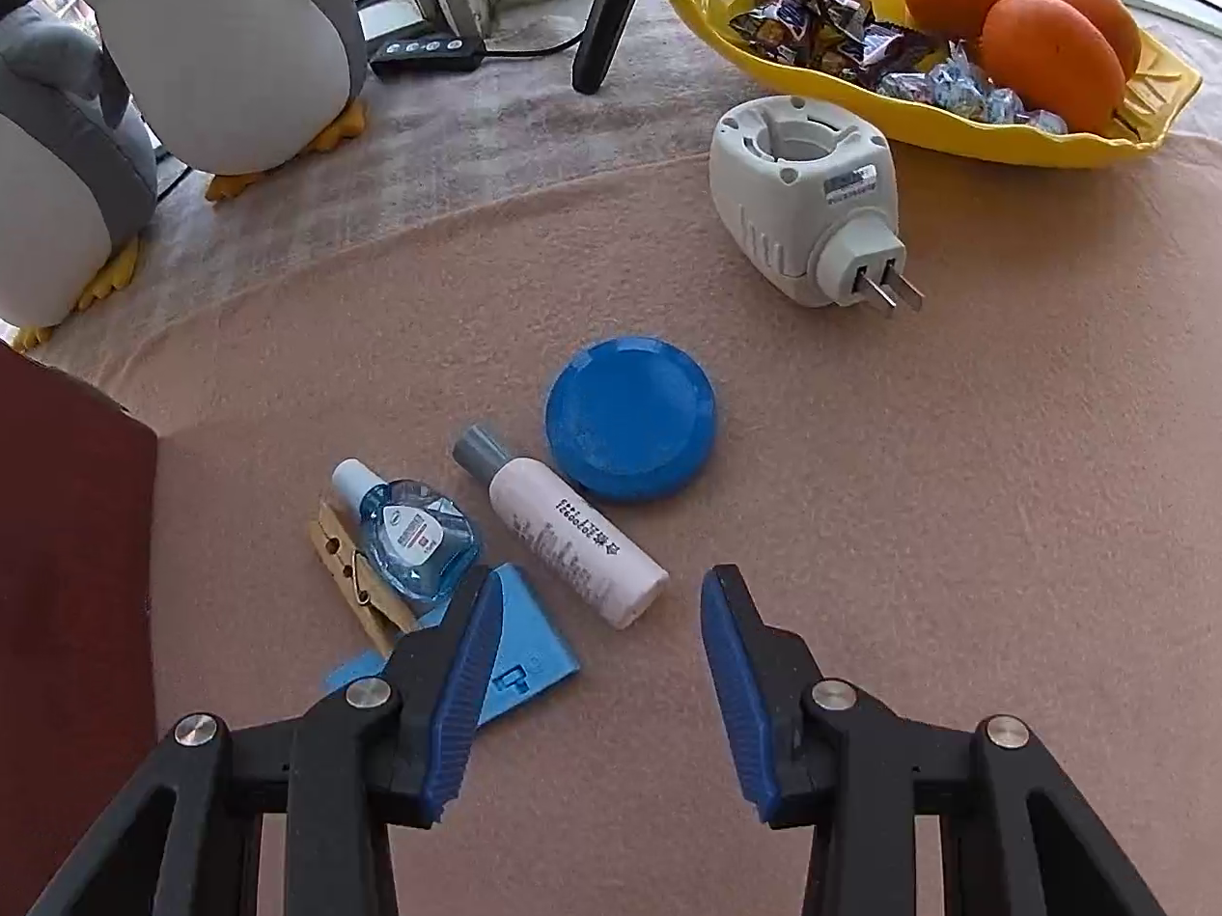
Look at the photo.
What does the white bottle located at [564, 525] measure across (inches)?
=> about 0.8 inches
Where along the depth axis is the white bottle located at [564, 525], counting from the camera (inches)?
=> about 6.1 inches
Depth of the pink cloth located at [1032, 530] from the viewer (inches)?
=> about 5.9 inches
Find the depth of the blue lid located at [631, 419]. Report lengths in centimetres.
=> about 17.0 centimetres
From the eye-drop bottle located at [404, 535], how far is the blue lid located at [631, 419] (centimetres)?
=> about 7.3 centimetres
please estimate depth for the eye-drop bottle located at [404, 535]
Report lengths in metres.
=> about 0.163 metres
